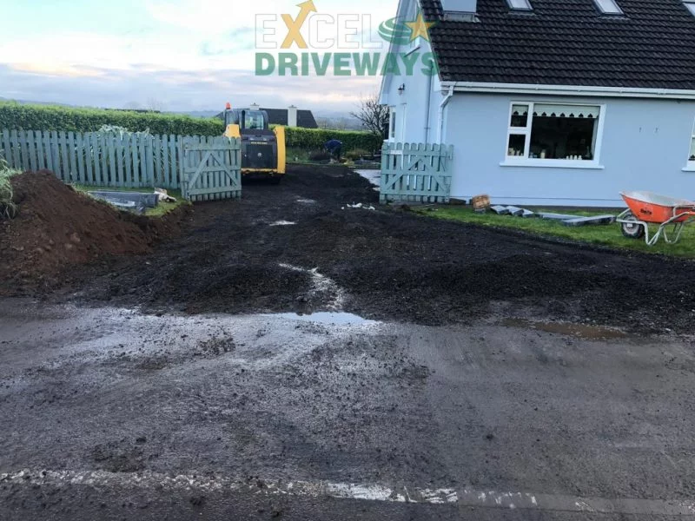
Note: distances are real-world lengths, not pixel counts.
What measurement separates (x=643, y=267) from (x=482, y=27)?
10559mm

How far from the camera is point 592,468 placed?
346 centimetres

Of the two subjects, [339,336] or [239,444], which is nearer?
[239,444]

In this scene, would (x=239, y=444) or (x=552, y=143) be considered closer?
(x=239, y=444)

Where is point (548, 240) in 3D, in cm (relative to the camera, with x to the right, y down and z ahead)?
(386, -39, 1029)

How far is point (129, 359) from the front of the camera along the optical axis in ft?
16.2

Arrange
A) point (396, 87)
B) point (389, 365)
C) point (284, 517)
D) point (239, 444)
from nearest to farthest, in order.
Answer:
point (284, 517), point (239, 444), point (389, 365), point (396, 87)

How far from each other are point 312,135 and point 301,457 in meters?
38.5

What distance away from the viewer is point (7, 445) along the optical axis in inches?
138

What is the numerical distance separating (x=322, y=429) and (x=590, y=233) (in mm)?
8978

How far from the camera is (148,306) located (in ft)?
20.8

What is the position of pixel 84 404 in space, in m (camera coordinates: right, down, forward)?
(-2.00, 1.09, 4.08)

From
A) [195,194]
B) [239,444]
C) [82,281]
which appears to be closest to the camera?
[239,444]

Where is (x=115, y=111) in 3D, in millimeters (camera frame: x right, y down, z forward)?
(-10427, -6710, 24172)

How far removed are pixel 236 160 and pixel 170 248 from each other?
24.5ft

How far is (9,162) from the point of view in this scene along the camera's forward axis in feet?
47.1

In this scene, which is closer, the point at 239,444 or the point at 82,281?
the point at 239,444

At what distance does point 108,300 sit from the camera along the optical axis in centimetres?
654

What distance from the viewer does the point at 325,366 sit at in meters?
4.88

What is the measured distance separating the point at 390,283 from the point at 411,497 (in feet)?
14.4

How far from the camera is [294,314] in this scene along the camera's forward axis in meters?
6.16

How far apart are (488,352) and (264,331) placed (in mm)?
2298

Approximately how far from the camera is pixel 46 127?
775 inches
